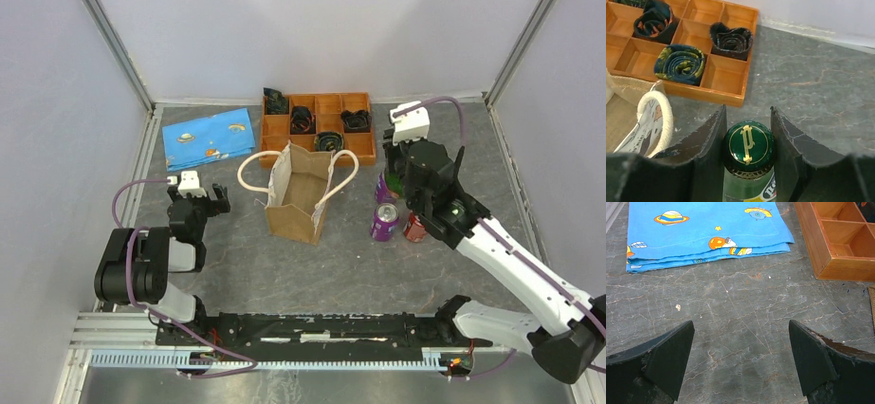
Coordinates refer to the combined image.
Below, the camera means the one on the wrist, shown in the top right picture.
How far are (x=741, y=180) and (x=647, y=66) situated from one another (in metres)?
0.433

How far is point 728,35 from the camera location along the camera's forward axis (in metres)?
0.508

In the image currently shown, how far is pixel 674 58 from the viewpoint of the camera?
0.469 meters

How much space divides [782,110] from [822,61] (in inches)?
7.51

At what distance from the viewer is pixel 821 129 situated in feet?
1.615

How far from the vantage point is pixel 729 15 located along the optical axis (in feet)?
1.913

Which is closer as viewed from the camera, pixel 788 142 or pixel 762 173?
pixel 788 142

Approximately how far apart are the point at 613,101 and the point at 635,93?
14.4 centimetres

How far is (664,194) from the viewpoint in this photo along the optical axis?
0.043 metres

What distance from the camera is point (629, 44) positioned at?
1.543 ft

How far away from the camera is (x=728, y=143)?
0.375 ft

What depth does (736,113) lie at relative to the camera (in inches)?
18.95

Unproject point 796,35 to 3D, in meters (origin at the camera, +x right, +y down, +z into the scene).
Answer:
(0.155, -0.182, 0.604)

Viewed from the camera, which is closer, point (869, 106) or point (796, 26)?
point (869, 106)

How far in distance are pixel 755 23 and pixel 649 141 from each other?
35.8 centimetres

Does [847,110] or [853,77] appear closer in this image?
[847,110]

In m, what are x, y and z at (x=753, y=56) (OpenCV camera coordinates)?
(0.032, -0.109, 0.551)

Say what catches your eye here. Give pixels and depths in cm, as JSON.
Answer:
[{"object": "green bottle", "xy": [748, 147], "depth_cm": 11.6}]
